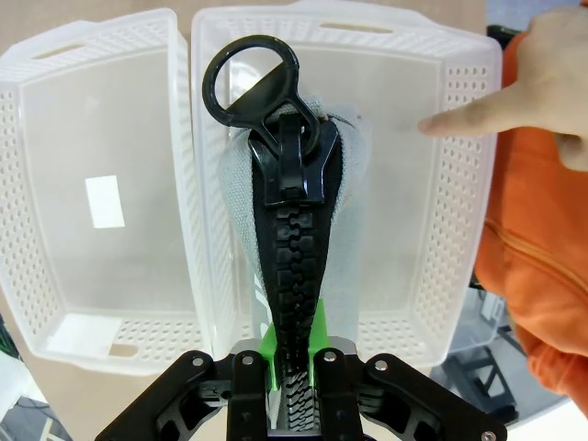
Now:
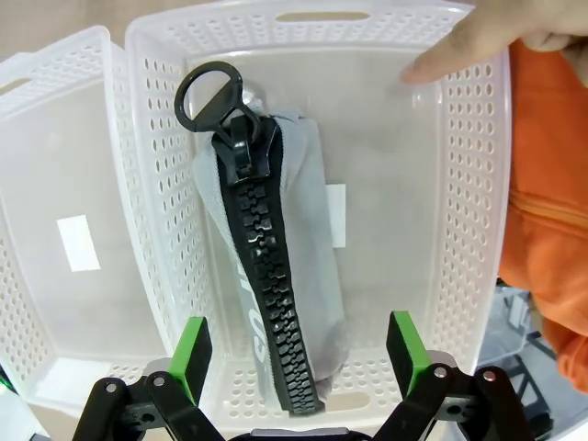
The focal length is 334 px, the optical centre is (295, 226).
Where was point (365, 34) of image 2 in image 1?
[386, 43]
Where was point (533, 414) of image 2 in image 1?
[498, 406]
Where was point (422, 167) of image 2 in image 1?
[419, 158]
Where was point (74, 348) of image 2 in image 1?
[86, 304]
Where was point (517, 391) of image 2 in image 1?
[485, 382]
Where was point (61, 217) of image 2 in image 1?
[90, 176]
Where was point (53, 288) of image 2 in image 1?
[72, 244]
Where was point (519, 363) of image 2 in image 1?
[488, 355]
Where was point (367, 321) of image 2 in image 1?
[362, 286]
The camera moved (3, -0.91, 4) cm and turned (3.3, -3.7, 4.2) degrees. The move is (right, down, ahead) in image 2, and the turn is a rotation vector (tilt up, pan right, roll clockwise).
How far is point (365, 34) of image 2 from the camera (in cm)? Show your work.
Same point in image 1: (386, 43)
Lens distortion: too large to triangulate
Depth ≈ 18.9 cm
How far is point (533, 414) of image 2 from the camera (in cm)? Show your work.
Same point in image 1: (498, 406)
Lens distortion: too large to triangulate
Depth ≈ 115.8 cm
